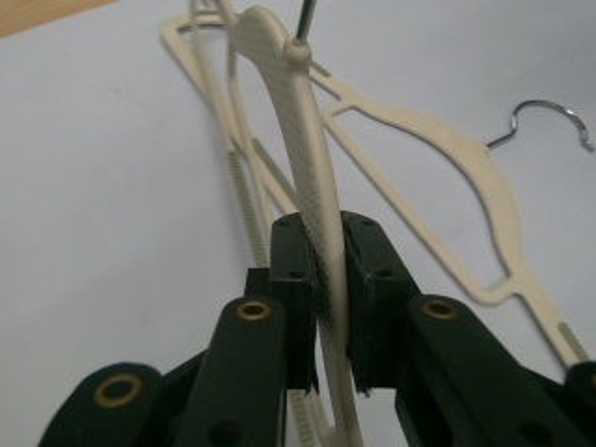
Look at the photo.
How far does the spot at pixel x=125, y=164 lie from the point of view of this shot, in cm? A rough figure will do.
Answer: 24
Would you say the spot at pixel x=431, y=336 is behind the spot at pixel x=449, y=97, depth-wise, from the camera's view? (yes/no)
Answer: no
At what distance from the camera does the spot at pixel x=349, y=112 appear, in cm? A rough figure will do.
Answer: 27
